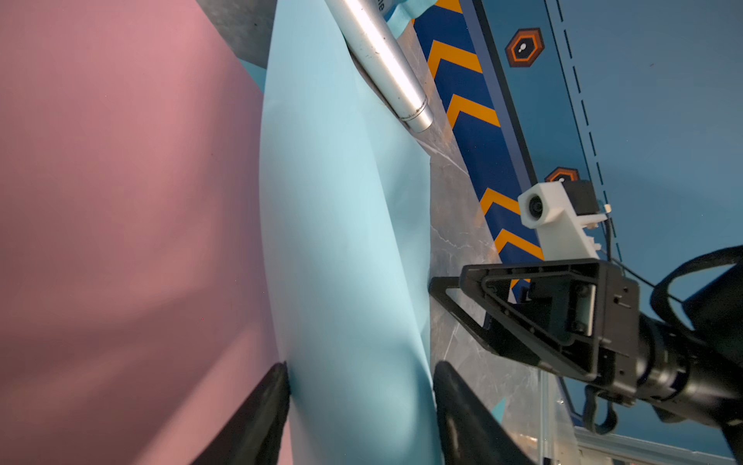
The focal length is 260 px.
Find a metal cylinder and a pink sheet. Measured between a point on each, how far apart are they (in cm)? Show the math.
Metal cylinder: at (370, 39), depth: about 20.3 cm
Pink sheet: at (137, 344), depth: about 8.9 cm
Difference in the image plane: about 19.3 cm
Depth difference = 20.3 - 8.9 = 11.4 cm
Distance = sqrt(difference in the image plane^2 + depth difference^2) = sqrt(19.3^2 + 11.4^2) = 22.4 cm
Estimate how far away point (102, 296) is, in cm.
8.5
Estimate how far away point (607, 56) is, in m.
0.328
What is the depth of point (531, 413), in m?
0.405
